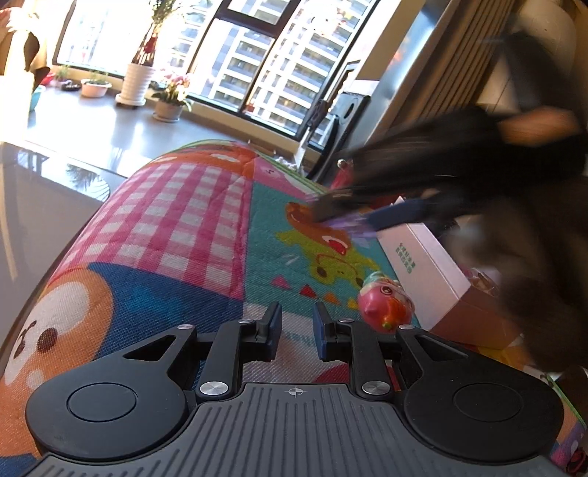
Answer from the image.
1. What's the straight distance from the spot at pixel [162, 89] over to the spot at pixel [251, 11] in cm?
112.9 cm
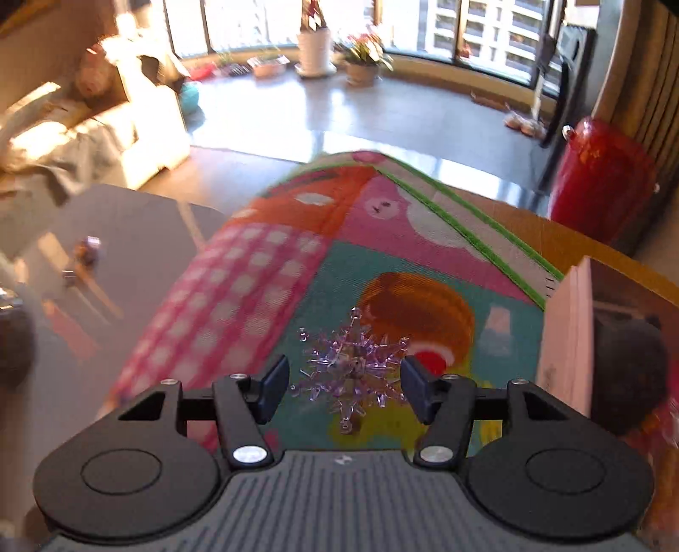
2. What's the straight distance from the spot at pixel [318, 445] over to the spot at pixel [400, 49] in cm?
275.9 cm
